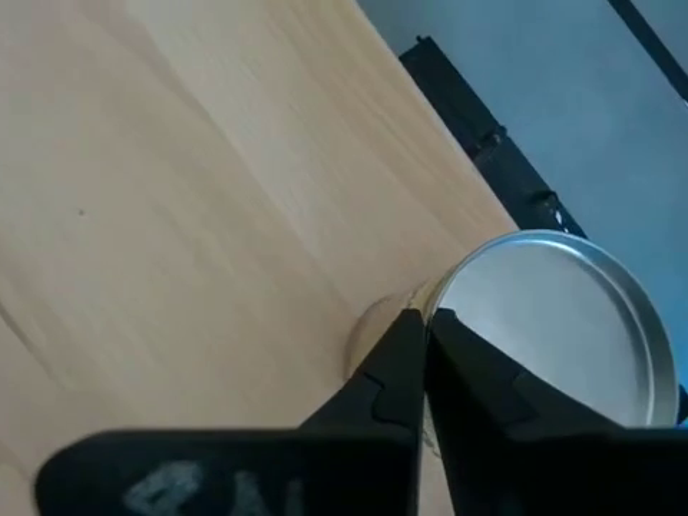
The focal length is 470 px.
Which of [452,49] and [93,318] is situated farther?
[452,49]

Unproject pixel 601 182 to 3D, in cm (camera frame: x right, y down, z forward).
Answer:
(77.2, -22.5, 133.2)

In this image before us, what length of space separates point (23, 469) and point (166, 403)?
7.77 inches

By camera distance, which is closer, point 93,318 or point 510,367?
point 510,367

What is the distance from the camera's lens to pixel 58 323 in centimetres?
18.6

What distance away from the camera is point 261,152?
20.4cm

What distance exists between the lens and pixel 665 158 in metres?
1.38

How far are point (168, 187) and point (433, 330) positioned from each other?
14.7cm

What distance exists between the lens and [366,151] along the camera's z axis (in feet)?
0.69

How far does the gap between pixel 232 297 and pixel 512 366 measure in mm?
144

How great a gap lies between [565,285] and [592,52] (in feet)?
5.15

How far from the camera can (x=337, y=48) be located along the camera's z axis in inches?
8.33

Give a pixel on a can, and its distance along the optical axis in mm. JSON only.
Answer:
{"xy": [549, 336], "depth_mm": 128}

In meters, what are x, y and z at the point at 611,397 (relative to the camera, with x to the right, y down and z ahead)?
(0.078, 0.041, 0.130)

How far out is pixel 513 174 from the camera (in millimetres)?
753

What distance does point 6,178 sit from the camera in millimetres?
189

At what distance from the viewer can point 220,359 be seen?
0.635ft

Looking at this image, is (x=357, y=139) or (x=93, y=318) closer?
(x=93, y=318)
